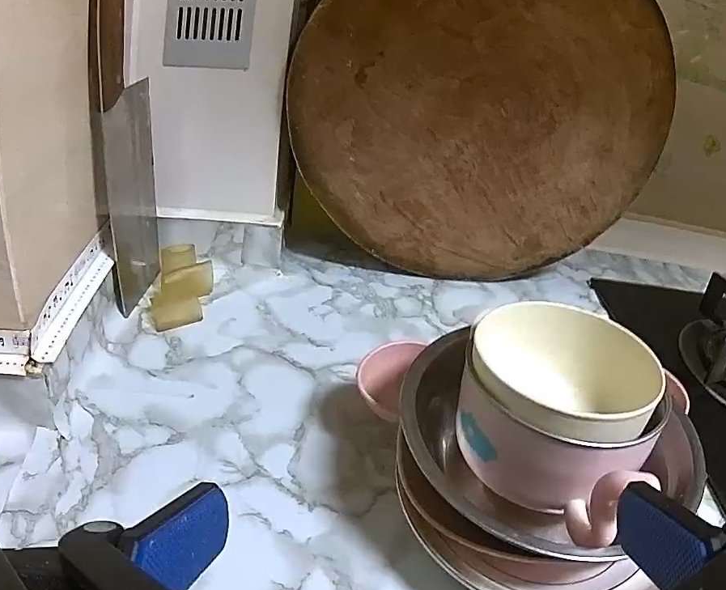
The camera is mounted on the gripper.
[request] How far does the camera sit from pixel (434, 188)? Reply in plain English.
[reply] Roughly 57.3 centimeters.
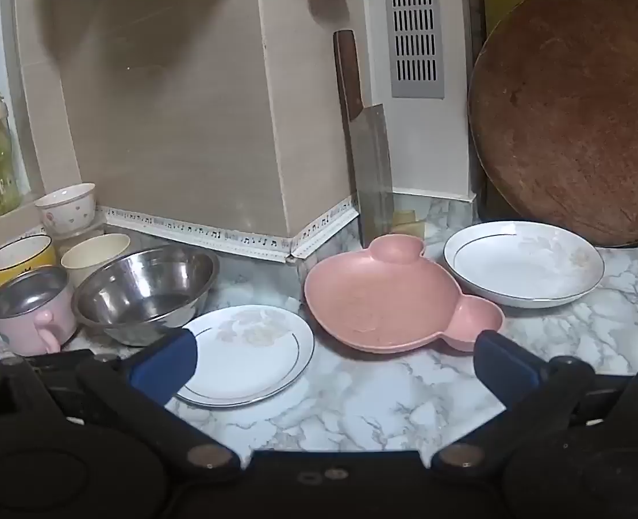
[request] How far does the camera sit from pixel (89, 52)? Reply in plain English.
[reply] Roughly 53.9 centimeters.
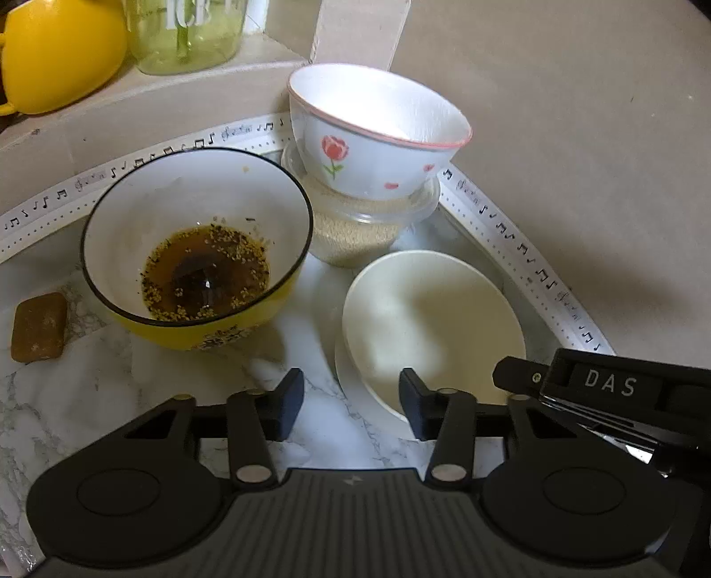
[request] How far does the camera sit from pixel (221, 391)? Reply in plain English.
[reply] Roughly 18.2 centimeters.
